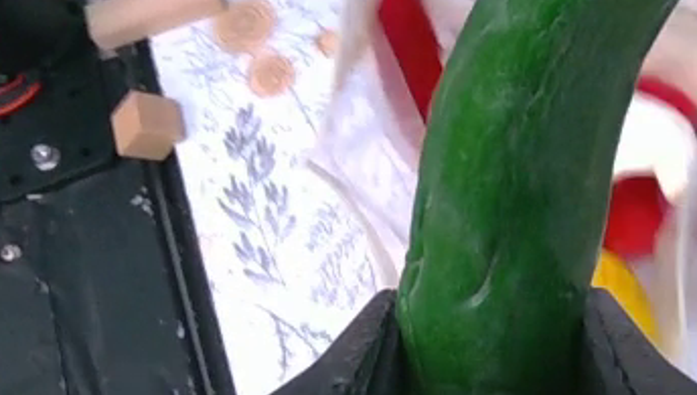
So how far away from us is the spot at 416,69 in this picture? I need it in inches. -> Depth: 10.6 inches.
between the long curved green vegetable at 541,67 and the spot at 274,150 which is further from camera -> The spot at 274,150 is the more distant one.
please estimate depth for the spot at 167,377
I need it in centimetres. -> Somewhere near 44.7 centimetres.
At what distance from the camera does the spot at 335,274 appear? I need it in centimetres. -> The spot at 335,274 sits about 44.7 centimetres away.
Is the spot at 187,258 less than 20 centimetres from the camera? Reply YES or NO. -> NO
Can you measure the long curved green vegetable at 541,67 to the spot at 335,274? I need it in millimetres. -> Roughly 353 millimetres.
